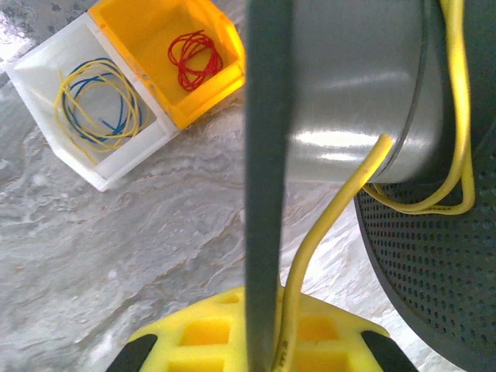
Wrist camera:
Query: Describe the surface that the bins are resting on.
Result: Grey marbled surface
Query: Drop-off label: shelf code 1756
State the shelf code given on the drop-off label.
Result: The shelf code is 1756.
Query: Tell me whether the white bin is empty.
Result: No, the white bin has some strands in it.
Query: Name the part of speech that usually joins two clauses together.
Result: A conjunction usually joins two clauses together.
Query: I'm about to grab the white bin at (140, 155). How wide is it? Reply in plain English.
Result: That'd be about 12.0 cm.
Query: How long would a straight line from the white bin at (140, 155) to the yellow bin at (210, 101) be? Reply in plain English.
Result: About 10.6 cm.
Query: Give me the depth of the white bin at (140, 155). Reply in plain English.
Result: Around 36.4 cm.
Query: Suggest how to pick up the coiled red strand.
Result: Pinch the coil gently so it doesn't tangle
